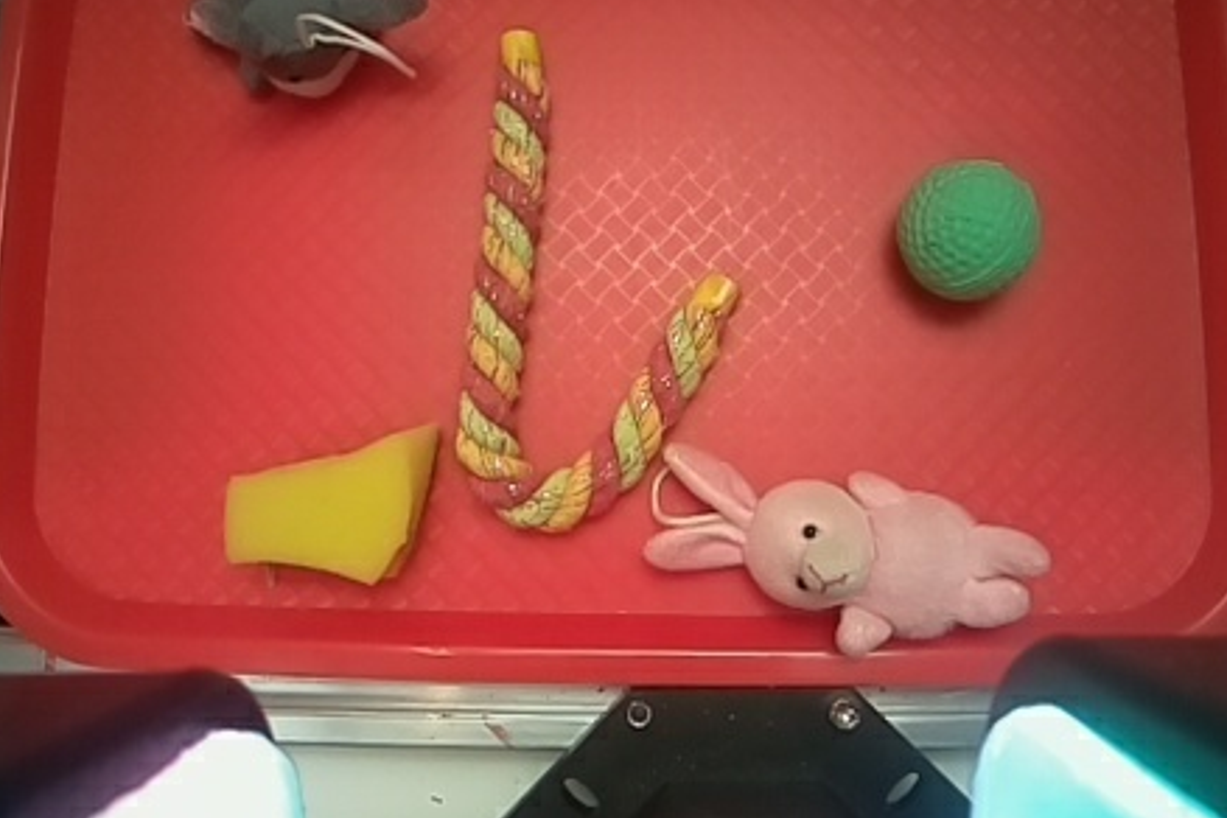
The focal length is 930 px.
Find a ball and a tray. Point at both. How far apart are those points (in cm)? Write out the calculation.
Ball: pixel (970, 231), depth ≈ 26.5 cm
Tray: pixel (934, 18), depth ≈ 30.3 cm
Gap across the image ≈ 7.8 cm
Depth gap = 30.3 - 26.5 = 3.8 cm
Distance = sqrt(gap across the image^2 + depth gap^2) = sqrt(7.8^2 + 3.8^2) = 8.7 cm
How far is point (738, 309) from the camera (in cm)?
29.5
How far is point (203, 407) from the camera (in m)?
0.295
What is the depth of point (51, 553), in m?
0.292
